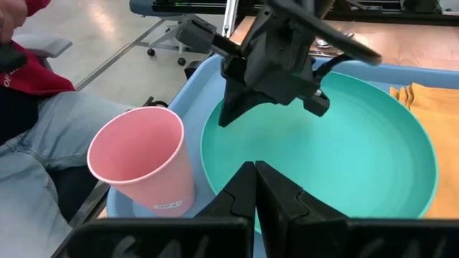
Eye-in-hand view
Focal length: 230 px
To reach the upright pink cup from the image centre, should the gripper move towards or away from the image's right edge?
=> away from
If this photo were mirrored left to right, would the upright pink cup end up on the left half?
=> no
